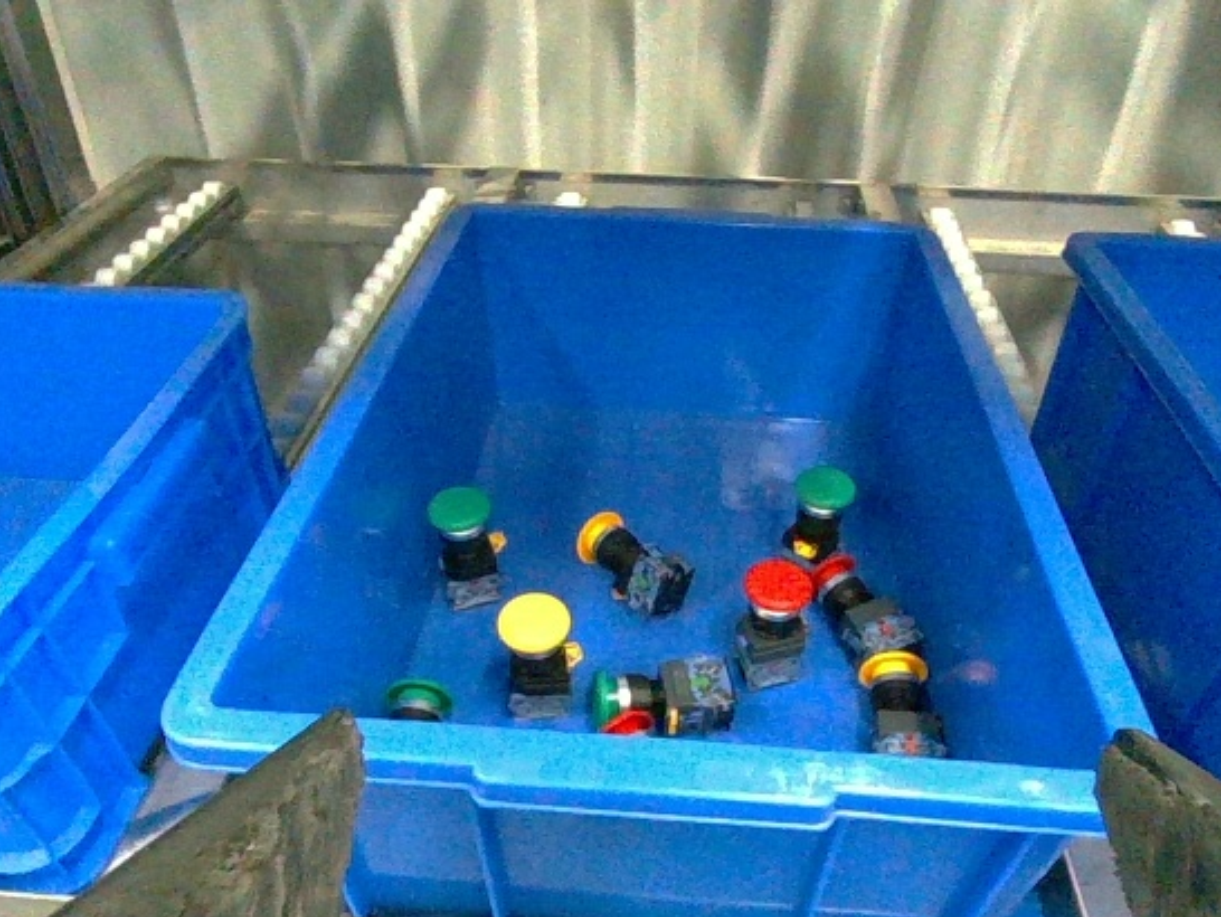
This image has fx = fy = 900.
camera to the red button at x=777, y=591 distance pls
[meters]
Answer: Roughly 0.51 meters
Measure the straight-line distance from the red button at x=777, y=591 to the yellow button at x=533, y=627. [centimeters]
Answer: Roughly 14 centimeters
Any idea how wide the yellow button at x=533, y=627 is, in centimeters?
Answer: Roughly 4 centimeters
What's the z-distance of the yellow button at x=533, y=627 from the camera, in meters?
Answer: Roughly 0.48 meters
